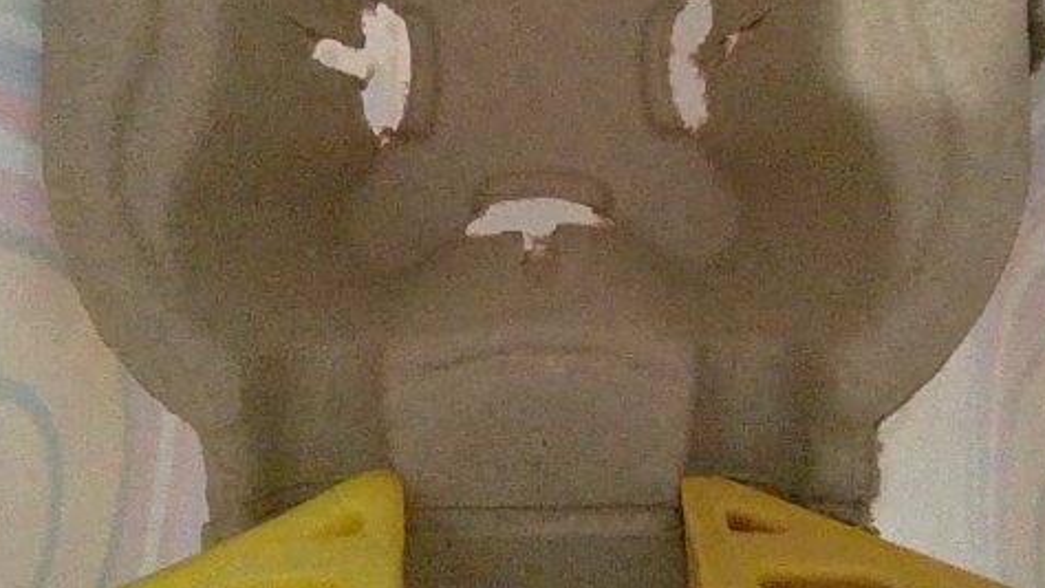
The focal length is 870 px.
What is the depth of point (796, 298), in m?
0.099
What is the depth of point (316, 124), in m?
0.116
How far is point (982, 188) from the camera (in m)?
0.090
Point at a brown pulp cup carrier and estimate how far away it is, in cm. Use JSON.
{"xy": [534, 115], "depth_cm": 13.0}
